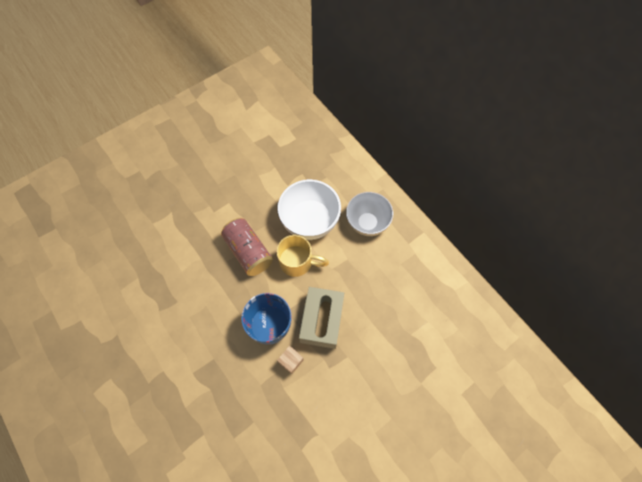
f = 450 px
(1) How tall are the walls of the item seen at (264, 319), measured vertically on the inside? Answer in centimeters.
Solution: approximately 7.2 cm
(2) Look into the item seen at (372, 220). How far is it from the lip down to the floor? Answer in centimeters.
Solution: approximately 4.8 cm
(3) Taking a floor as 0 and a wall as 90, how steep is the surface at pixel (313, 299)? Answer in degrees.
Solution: approximately 0 degrees
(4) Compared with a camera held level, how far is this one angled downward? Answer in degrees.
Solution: approximately 67 degrees
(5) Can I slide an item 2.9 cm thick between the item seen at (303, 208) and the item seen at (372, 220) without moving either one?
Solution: no
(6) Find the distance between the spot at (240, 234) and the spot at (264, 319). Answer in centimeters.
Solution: approximately 19.2 cm
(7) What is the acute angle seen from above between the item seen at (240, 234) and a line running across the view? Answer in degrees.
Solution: approximately 55 degrees
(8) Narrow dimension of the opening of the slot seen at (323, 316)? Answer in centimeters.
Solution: approximately 2.5 cm
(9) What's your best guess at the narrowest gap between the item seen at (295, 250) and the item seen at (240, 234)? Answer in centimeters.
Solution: approximately 1.3 cm
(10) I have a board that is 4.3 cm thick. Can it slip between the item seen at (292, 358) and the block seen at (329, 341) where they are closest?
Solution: no
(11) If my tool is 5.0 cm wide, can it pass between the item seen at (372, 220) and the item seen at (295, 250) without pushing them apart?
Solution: yes
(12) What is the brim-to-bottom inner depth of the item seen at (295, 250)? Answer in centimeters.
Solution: approximately 5.9 cm
